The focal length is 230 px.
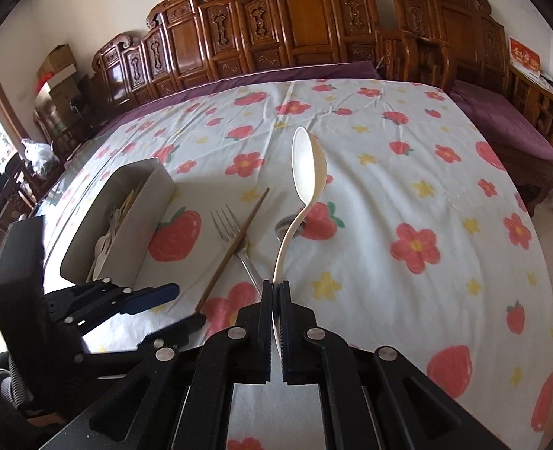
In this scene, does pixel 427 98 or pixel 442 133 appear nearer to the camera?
pixel 442 133

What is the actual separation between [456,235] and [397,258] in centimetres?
8.1

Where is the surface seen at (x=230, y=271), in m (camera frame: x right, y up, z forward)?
(-0.045, -0.046, 0.218)

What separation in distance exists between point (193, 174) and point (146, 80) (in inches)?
56.30

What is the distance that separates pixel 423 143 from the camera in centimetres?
27.9

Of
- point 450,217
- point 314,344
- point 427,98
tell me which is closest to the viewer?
point 314,344

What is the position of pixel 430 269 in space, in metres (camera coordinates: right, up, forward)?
(0.143, -0.040, 0.175)

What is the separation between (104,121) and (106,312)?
6.662ft

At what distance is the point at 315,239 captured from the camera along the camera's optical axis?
221 millimetres

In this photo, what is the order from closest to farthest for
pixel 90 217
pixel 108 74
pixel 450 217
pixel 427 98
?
pixel 450 217
pixel 90 217
pixel 427 98
pixel 108 74

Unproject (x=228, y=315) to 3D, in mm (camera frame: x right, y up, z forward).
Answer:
(-43, -81, 191)

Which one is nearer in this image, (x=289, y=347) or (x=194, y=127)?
(x=289, y=347)

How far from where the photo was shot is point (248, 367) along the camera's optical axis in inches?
2.54

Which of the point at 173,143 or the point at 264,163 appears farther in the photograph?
the point at 173,143

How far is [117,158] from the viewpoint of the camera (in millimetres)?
480

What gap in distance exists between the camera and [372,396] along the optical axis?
0.184 feet

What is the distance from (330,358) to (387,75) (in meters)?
1.00

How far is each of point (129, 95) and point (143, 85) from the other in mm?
171

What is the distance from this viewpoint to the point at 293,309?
0.314 ft

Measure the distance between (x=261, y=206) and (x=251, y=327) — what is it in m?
0.19

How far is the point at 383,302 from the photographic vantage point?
17.0 cm

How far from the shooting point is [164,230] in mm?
273

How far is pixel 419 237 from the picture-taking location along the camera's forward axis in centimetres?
19.7
